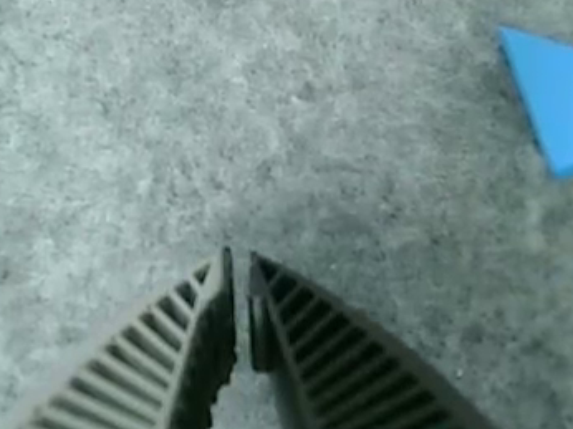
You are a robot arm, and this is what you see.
closer to viewer the surface at 408,260 vs the surface at 396,342	the surface at 396,342
closer to viewer the surface at 328,413 vs the surface at 567,260	the surface at 328,413
the surface at 45,143 distance from viewpoint	14.8 cm
3D distance between the surface at 328,413 and the surface at 567,260	7.1 cm
